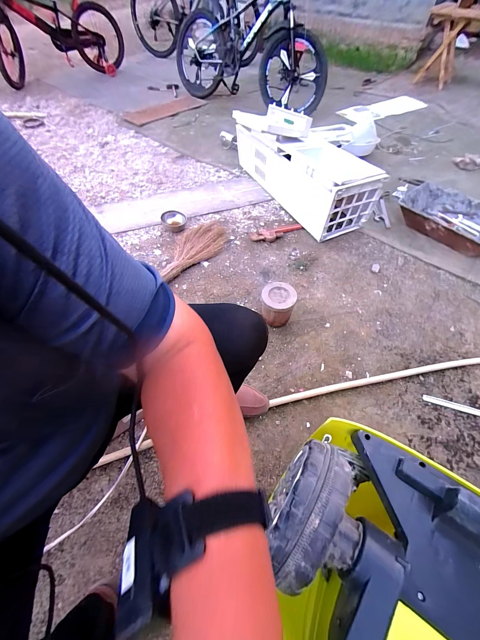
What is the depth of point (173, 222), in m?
1.325
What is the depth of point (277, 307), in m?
0.898
